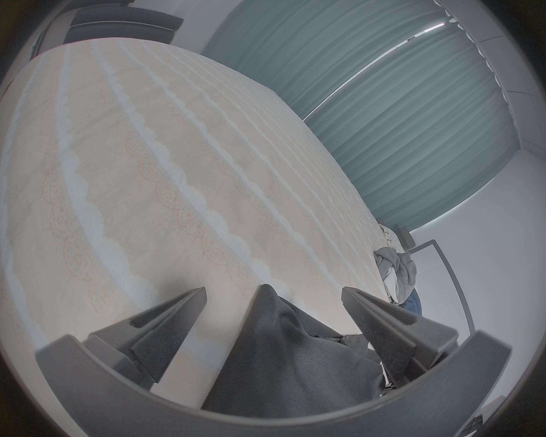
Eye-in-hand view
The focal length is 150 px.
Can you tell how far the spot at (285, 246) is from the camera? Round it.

17 cm

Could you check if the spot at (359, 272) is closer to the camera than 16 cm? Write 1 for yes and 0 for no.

0

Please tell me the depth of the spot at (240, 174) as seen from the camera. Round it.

17 cm

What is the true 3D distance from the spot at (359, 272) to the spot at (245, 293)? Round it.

29 cm

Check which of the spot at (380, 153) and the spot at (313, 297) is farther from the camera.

the spot at (380, 153)

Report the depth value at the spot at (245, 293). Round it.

11 cm

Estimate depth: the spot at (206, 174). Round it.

14 cm

